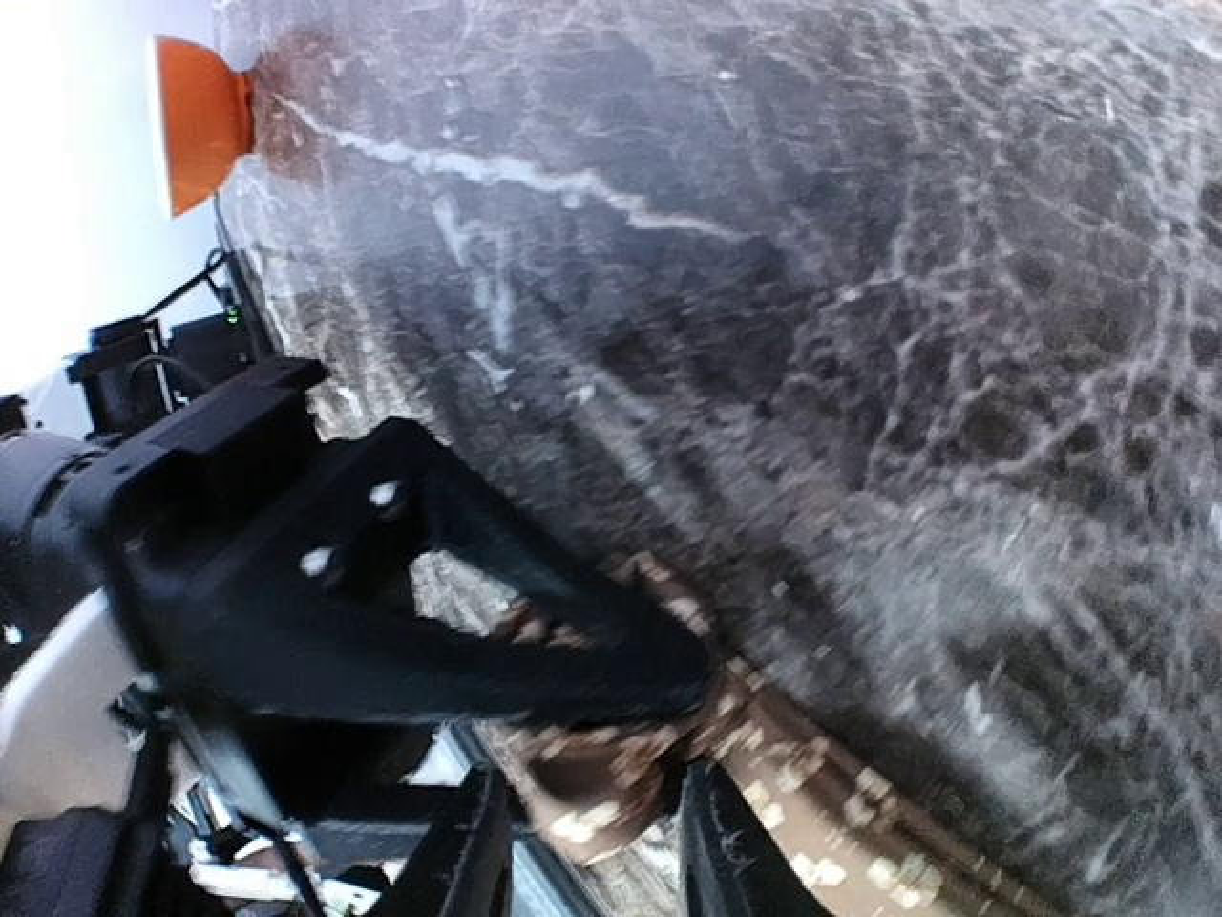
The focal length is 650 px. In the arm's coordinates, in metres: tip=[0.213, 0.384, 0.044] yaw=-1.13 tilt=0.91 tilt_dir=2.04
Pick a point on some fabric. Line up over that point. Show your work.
Fabric: at (860, 845)
Spot straight below the gripper: (611, 781)
Offset right in the image ≈ 0.035 m
Offset up in the image ≈ -0.001 m
Image right, in the arm's axes = (cos(yaw), sin(yaw)) = (cos(-1.13), sin(-1.13)) = (0.427, -0.904)
Image up, in the arm's axes = (-sin(yaw), cos(yaw)) = (0.904, 0.427)
Move = offset right × image right + offset up × image up = 0.035 × (0.427, -0.904) + (-0.001) × (0.904, 0.427) = (0.014, -0.032) m
Goal = tip + move = (0.213, 0.384) + (0.014, -0.032) = (0.227, 0.352) m
Distance to move = √(0.014² + (-0.032)²) = 0.035 m
Lined up already (within 0.02 m)? 0.035 ≥ 0.02, so no
